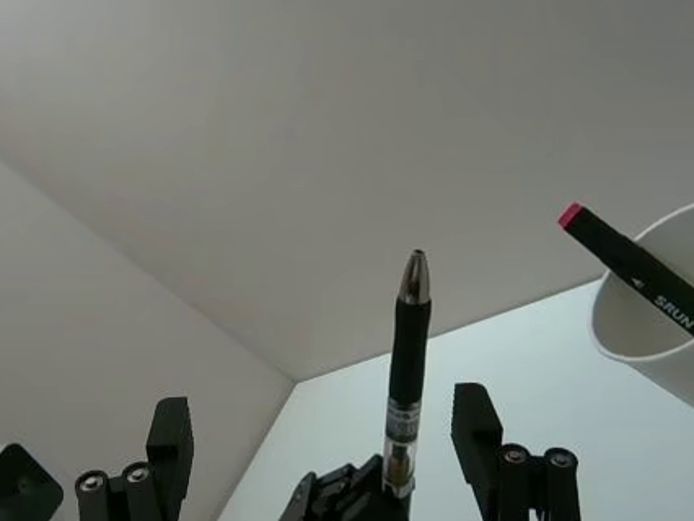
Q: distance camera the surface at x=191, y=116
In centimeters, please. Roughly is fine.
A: 59 cm.
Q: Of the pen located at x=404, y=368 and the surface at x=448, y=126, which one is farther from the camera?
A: The farther one is the surface at x=448, y=126.
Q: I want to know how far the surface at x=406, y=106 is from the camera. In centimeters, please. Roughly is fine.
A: 48 cm.
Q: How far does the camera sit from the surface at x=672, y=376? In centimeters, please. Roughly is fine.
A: The camera is 27 cm from the surface at x=672, y=376.
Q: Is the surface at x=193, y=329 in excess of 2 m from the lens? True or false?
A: false
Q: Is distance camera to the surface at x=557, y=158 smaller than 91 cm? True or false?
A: true
